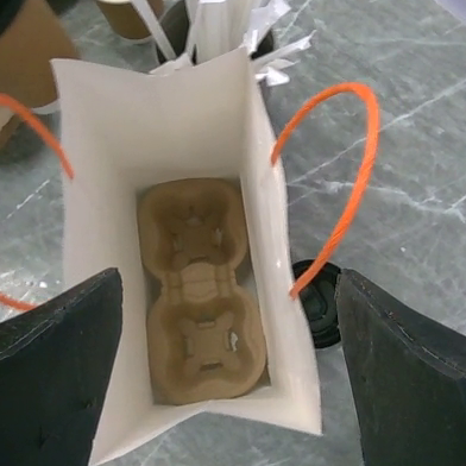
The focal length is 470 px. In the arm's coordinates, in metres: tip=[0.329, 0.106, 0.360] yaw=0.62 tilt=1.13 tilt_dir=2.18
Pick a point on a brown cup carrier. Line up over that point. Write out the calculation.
Brown cup carrier: at (207, 348)
Spot straight below the gripper: (236, 322)
Error right in the image ≈ -0.029 m
Error up in the image ≈ -0.026 m
Image right, in the arm's axes = (cos(yaw), sin(yaw)) = (cos(0.62), sin(0.62)) = (0.814, 0.581)
Image up, in the arm's axes = (-sin(yaw), cos(yaw)) = (-0.581, 0.814)
Move = error right * image right + error up * image up = -0.029 * (0.814, 0.581) + (-0.026) * (-0.581, 0.814) = (-0.009, -0.038) m
New position = tip + move = (0.329, 0.106) + (-0.009, -0.038) = (0.320, 0.068) m
Length of the move = sqrt((-0.009)^2 + (-0.038)^2) = 0.039 m
Already lined up (within 0.02 m)? 0.039 >= 0.02, so no
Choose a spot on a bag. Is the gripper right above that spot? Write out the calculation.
Bag: at (138, 132)
Spot straight below the gripper: (236, 322)
Error right in the image ≈ -0.070 m
Error up in the image ≈ 0.125 m
Image right, in the arm's axes = (cos(yaw), sin(yaw)) = (cos(0.62), sin(0.62)) = (0.814, 0.581)
Image up, in the arm's axes = (-sin(yaw), cos(yaw)) = (-0.581, 0.814)
Move = error right * image right + error up * image up = -0.070 * (0.814, 0.581) + 0.125 * (-0.581, 0.814) = (-0.130, 0.061) m
New position = tip + move = (0.329, 0.106) + (-0.130, 0.061) = (0.199, 0.167) m
Length of the move = sqrt((-0.130)^2 + 0.061^2) = 0.144 m
Lined up (within 0.02 m)? 0.144 >= 0.02, so no
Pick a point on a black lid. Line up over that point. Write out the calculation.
Black lid: at (317, 296)
Spot straight below the gripper: (236, 322)
Error right in the image ≈ 0.084 m
Error up in the image ≈ 0.027 m
Image right, in the arm's axes = (cos(yaw), sin(yaw)) = (cos(0.62), sin(0.62)) = (0.814, 0.581)
Image up, in the arm's axes = (-sin(yaw), cos(yaw)) = (-0.581, 0.814)
Move = error right * image right + error up * image up = 0.084 * (0.814, 0.581) + 0.027 * (-0.581, 0.814) = (0.053, 0.071) m
New position = tip + move = (0.329, 0.106) + (0.053, 0.071) = (0.382, 0.177) m
Length of the move = sqrt(0.053^2 + 0.071^2) = 0.089 m
Already lined up (within 0.02 m)? 0.089 >= 0.02, so no
